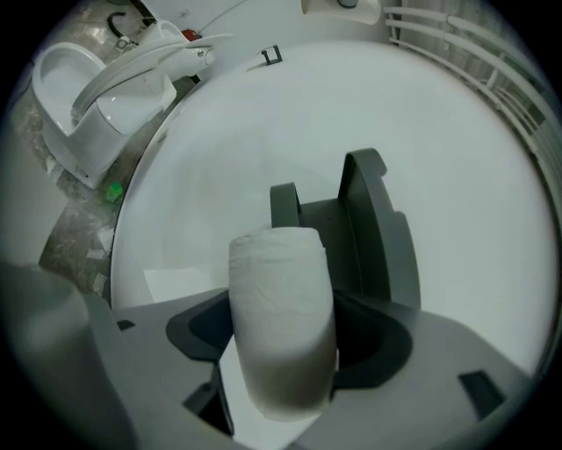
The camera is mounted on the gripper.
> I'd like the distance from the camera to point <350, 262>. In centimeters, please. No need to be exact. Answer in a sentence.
The picture puts point <350, 262> at a depth of 14cm.
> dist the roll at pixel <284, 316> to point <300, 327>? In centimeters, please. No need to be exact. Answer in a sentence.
The distance separating the roll at pixel <284, 316> and point <300, 327> is roughly 1cm.
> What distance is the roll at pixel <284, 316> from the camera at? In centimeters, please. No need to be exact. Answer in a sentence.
The distance between the lens and the roll at pixel <284, 316> is 6cm.
